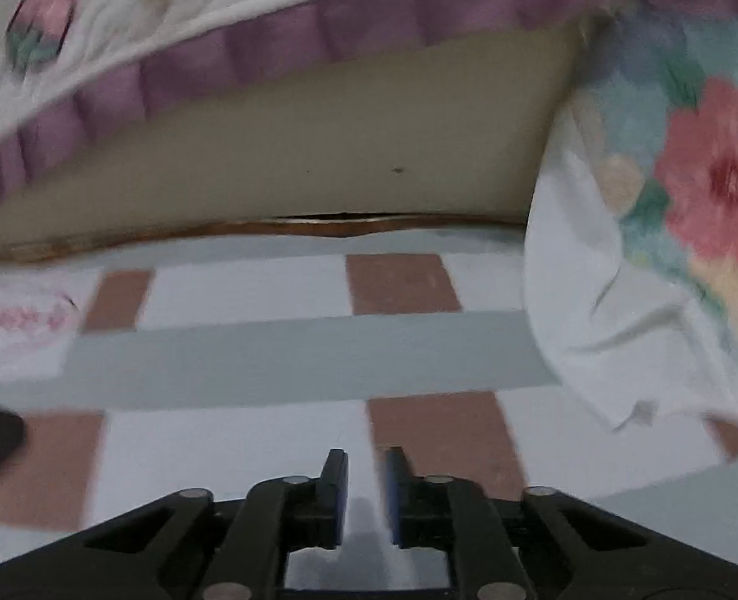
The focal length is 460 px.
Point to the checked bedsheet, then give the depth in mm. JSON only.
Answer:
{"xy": [255, 354], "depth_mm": 251}

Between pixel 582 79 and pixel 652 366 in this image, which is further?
pixel 582 79

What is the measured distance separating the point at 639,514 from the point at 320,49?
1.023 ft

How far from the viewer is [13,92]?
249 millimetres

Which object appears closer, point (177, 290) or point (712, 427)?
point (712, 427)

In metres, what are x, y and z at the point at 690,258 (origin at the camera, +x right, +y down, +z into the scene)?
(0.264, -0.043, 0.318)

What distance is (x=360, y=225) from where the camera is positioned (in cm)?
35.9

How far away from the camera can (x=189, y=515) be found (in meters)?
0.074

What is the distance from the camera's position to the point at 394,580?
0.157 m

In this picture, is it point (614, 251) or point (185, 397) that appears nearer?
point (185, 397)

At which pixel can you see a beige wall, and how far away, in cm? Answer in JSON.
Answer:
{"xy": [305, 160], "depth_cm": 33.2}

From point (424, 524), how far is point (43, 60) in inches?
14.46

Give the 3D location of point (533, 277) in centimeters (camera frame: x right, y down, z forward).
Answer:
(11.0, -1.7, 29.9)

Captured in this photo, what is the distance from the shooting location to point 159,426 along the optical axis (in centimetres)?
21.0

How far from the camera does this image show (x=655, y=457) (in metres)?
0.203

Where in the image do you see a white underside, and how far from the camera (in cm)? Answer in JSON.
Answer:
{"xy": [585, 308], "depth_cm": 27.7}

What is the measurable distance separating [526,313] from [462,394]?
0.084 metres

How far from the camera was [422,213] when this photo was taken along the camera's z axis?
37.6 cm

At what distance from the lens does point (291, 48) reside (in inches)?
10.13

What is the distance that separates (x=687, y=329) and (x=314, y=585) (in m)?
0.280
